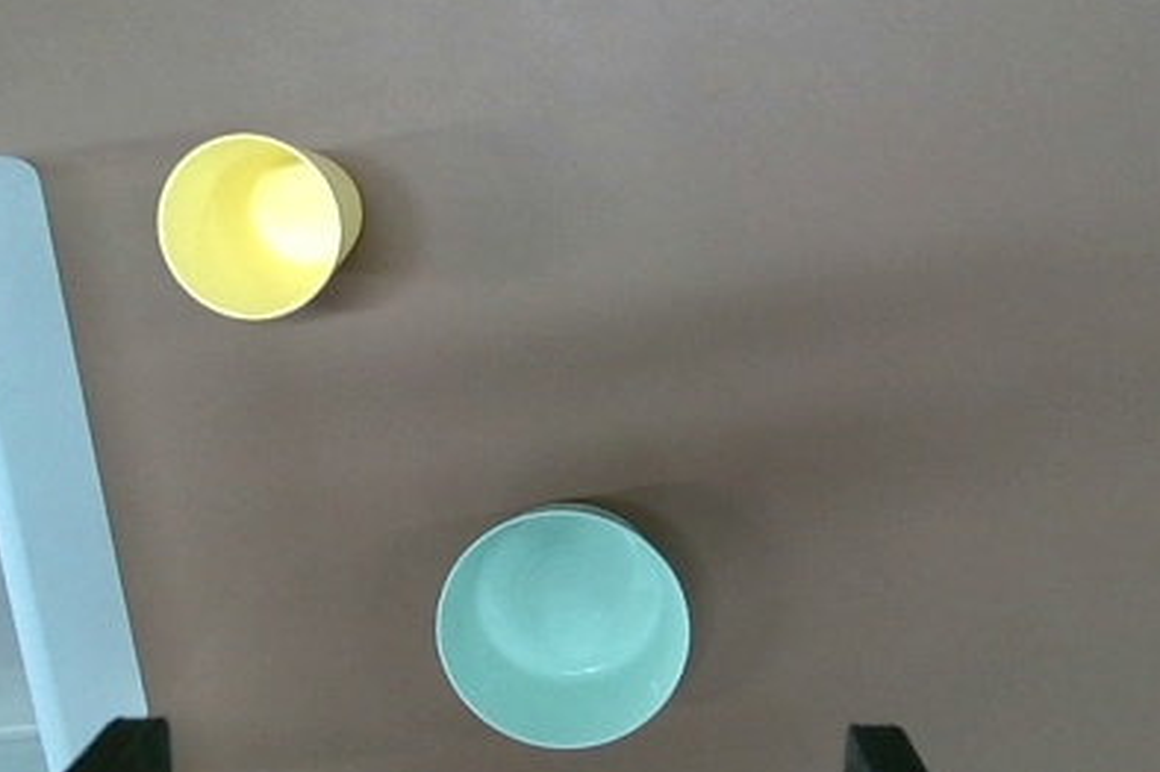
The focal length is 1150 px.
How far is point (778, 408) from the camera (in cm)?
55.5
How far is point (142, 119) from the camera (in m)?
0.543
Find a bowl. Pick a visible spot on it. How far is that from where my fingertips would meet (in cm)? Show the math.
Where the fingertips would meet: at (514, 742), depth ≈ 16.4 cm
Bowl: at (566, 626), depth ≈ 58.1 cm
Forward = object depth - fingertip depth = 58.1 - 16.4 = 41.7 cm
Right of the fingertips ≈ 0.0 cm
Down from the fingertips ≈ 9.8 cm
Total distance = √(forward² + right² + down²) = √(41.7² + 0.0² + 9.8²) = 42.8 cm
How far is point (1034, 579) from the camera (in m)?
0.566
